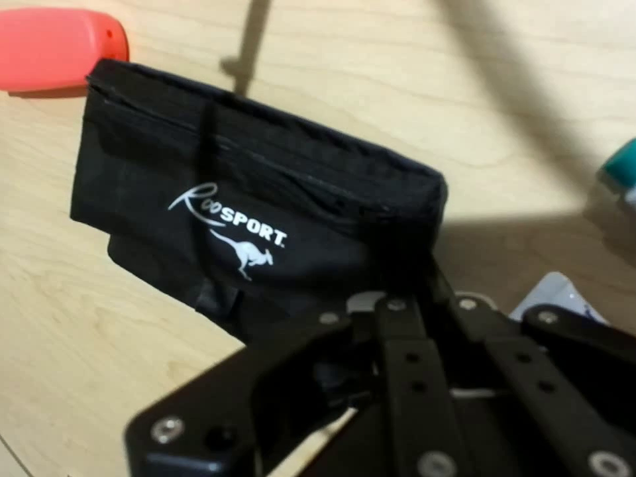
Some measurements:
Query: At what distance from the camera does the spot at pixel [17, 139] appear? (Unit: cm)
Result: 31.4 cm.
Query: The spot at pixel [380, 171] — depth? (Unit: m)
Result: 0.145 m.
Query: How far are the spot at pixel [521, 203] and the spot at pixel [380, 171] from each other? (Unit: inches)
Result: 1.9 in.
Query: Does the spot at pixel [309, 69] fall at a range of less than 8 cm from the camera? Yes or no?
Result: No.
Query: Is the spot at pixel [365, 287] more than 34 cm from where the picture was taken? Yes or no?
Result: No.
